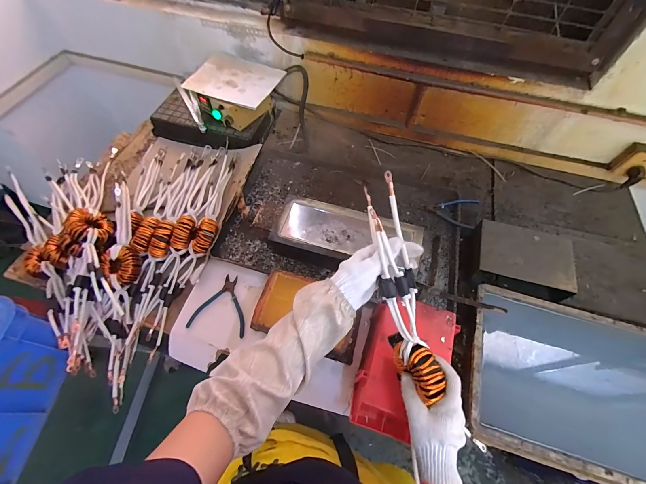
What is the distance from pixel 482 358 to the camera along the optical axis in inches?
22.29

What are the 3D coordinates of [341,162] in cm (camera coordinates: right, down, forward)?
(5.6, -24.4, 89.7)

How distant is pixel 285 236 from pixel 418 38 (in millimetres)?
618

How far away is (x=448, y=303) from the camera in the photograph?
2.211 feet

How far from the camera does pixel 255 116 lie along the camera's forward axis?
900 mm

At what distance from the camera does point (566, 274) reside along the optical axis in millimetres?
650

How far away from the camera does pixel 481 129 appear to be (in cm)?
88.6

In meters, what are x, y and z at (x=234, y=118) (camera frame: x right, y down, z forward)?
(-0.257, -0.359, 0.844)

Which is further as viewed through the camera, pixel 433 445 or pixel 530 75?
pixel 530 75

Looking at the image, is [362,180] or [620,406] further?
[362,180]

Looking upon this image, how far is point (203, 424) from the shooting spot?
1.028 feet

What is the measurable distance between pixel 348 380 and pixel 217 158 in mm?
666

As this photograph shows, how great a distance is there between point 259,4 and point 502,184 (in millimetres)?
911

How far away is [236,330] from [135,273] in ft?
0.91

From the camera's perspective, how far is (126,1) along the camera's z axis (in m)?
0.89

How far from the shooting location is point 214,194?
780 mm

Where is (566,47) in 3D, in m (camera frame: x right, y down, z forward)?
(0.572, -0.457, 0.683)

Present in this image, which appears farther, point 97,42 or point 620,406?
point 97,42

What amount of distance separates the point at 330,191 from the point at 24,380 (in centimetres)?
80.5

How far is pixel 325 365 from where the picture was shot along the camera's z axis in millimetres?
626

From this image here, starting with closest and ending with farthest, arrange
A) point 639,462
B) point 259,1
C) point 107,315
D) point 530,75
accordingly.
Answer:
point 639,462
point 107,315
point 530,75
point 259,1

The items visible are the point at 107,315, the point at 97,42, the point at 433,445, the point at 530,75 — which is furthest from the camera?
the point at 97,42

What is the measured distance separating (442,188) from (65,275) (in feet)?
3.23
